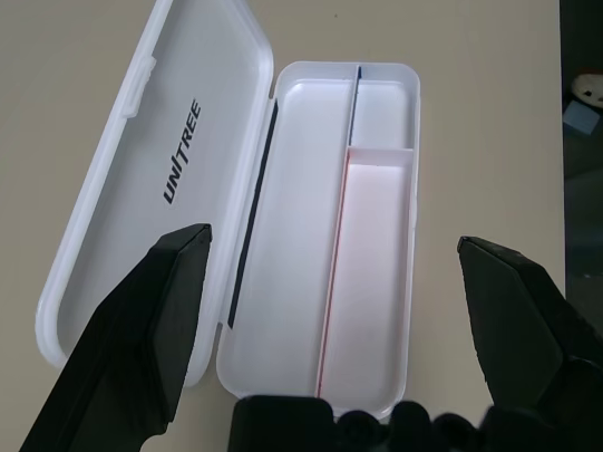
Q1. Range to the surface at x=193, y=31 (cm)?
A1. 20.7 centimeters

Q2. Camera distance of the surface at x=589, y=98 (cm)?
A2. 105.9 centimeters

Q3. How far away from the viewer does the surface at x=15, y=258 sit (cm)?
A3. 25.4 centimeters

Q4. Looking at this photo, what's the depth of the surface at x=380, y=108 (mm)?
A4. 262 millimeters

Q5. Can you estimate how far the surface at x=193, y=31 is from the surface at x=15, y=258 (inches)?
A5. 6.5 inches

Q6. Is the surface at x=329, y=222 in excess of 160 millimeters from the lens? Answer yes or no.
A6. yes

